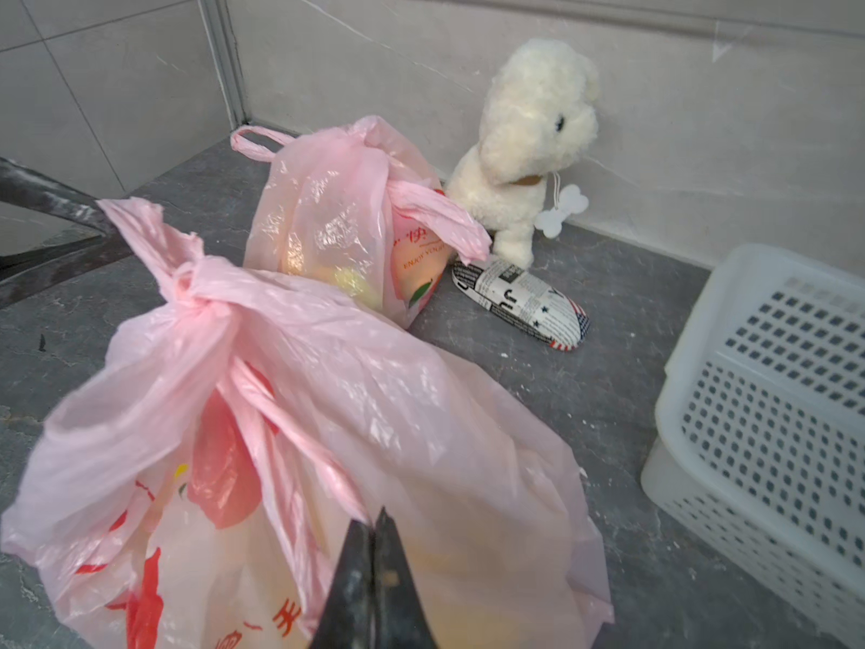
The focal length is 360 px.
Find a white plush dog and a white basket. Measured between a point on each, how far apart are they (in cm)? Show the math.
White plush dog: pixel (540, 118), depth ≈ 31.8 cm
White basket: pixel (782, 463), depth ≈ 31.5 cm
Gap across the image ≈ 35.0 cm
Depth gap = 31.8 − 31.5 = 0.3 cm
Total distance = √(gap across the image² + depth gap²) = √(35.0² + 0.3²) = 35.0 cm
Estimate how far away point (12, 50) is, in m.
0.47
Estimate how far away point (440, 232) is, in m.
0.29
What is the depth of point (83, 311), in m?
0.43
